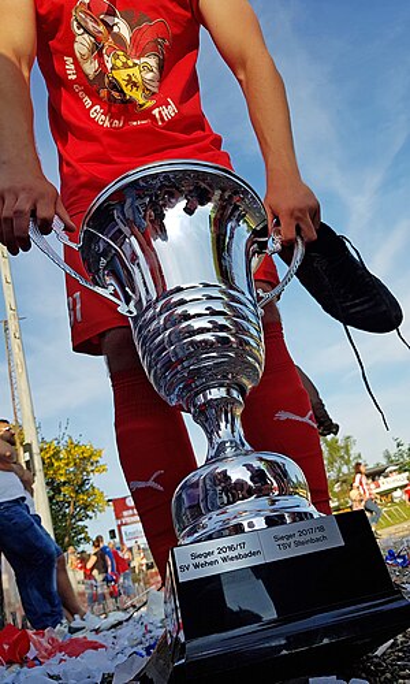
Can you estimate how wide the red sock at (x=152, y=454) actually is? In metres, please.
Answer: 0.11 m
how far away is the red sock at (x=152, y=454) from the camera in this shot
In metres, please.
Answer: 1.61 m
